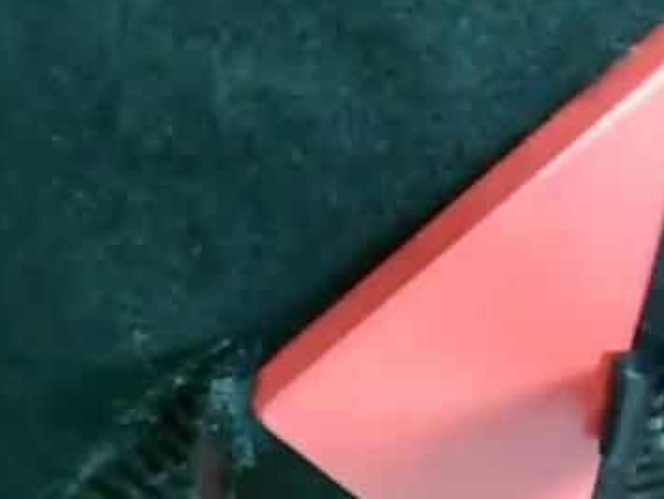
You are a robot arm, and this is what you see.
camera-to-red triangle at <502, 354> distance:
11.6 cm
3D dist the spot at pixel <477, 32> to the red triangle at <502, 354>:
4.3 cm
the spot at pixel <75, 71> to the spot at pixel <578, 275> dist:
7.0 cm
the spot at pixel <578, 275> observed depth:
11.3 cm
